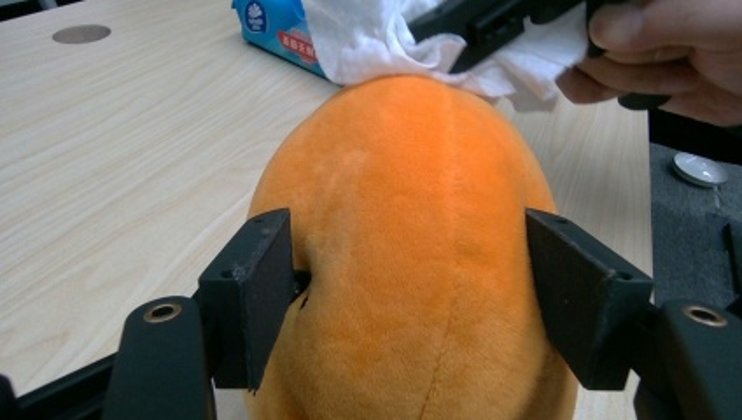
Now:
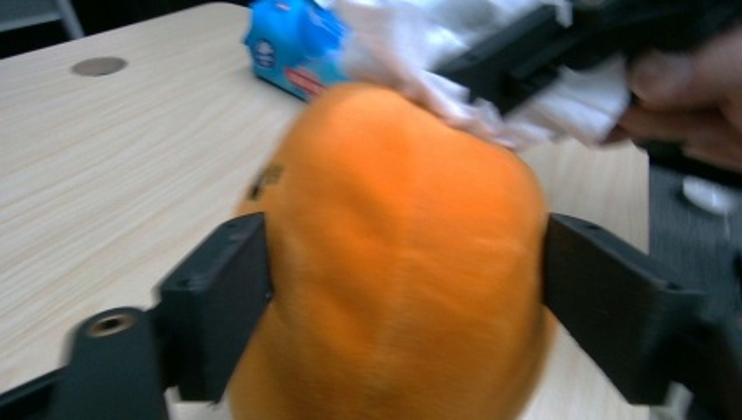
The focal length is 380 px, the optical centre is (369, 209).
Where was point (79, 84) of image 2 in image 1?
[61, 52]
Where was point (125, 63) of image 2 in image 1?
[108, 31]
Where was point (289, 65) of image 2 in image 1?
[282, 28]
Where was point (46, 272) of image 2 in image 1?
[40, 236]
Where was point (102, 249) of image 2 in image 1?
[97, 213]
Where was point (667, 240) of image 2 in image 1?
[659, 210]
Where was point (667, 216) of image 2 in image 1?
[659, 186]
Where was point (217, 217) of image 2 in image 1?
[215, 180]
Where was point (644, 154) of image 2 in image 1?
[644, 112]
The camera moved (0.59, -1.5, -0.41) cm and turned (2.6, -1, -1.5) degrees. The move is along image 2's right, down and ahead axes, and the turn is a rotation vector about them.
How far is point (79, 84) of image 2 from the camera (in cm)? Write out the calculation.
Match in image 1: (61, 52)
Lens distortion: small
Without the rotation = (61, 52) rotated by (-2.6, 1, 1.5) degrees = (81, 66)
Shift in y = 66 - 84 = -18 px
Pixels from centre = 66 - 209 = -143 px
Depth = (focal length * move down - pixels from centre * move ahead) / shift = (380 * (-1.5) - (-143) * (-0.41)) / (-18) = (-570 - 58.63) / (-18) = -628.63 / (-18) = 34.9 cm
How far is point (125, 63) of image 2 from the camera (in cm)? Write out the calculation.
Match in image 1: (108, 31)
Lens distortion: small
Without the rotation = (108, 31) rotated by (-2.6, 1, 1.5) degrees = (127, 47)
Shift in y = 47 - 63 = -16 px
Pixels from centre = 47 - 209 = -162 px
Depth = (focal length * move down - pixels from centre * move ahead) / shift = (380 * (-1.5) - (-162) * (-0.41)) / (-16) = (-570 - 66.42) / (-16) = -636.42 / (-16) = 39.8 cm
